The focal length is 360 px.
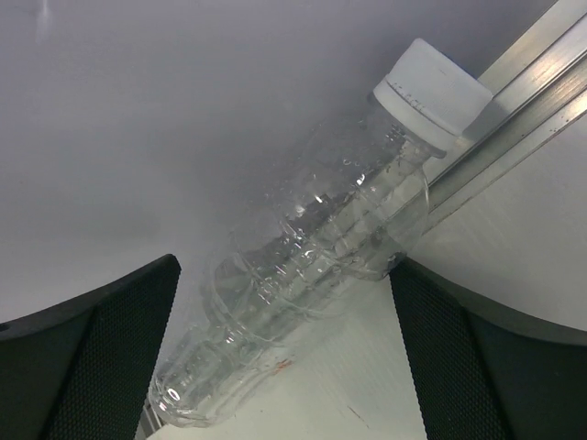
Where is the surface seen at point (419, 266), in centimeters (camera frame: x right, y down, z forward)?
(4.2, 1.5, 12.4)

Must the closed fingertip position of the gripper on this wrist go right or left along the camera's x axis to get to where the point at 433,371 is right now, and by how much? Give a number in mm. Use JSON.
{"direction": "right", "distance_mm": 46}

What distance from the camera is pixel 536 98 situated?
0.116 meters

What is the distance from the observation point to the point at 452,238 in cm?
13.6

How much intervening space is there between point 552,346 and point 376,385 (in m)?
0.129

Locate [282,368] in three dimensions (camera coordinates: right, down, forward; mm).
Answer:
(-9, 84, 205)

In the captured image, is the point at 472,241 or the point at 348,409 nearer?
the point at 472,241

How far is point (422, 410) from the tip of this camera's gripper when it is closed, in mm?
69

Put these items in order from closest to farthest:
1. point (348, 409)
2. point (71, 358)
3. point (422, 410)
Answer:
point (71, 358) < point (422, 410) < point (348, 409)

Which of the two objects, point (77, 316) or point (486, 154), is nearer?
point (77, 316)

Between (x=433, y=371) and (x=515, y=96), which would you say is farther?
(x=515, y=96)

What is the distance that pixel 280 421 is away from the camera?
21.1 centimetres

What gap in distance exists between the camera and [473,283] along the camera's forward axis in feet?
0.435

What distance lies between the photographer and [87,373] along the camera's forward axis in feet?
0.307

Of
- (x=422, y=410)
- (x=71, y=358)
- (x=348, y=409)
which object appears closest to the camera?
(x=71, y=358)

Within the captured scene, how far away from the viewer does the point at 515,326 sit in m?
0.072

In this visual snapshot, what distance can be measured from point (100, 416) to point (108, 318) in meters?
0.026

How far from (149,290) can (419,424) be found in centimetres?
12.6

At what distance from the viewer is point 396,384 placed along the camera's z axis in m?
0.158

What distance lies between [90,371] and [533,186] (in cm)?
14.5

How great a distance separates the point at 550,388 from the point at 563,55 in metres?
0.107

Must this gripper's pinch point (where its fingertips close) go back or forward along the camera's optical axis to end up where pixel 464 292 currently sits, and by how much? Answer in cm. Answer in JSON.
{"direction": "back", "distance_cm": 5.2}

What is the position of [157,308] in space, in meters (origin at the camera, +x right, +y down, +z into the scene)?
(-0.054, 0.033, 0.136)

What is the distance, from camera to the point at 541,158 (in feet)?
0.376

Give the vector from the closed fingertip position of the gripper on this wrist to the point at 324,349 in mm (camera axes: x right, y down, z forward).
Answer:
(21, 41, 36)

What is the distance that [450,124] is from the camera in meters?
0.108

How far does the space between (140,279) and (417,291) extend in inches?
3.78
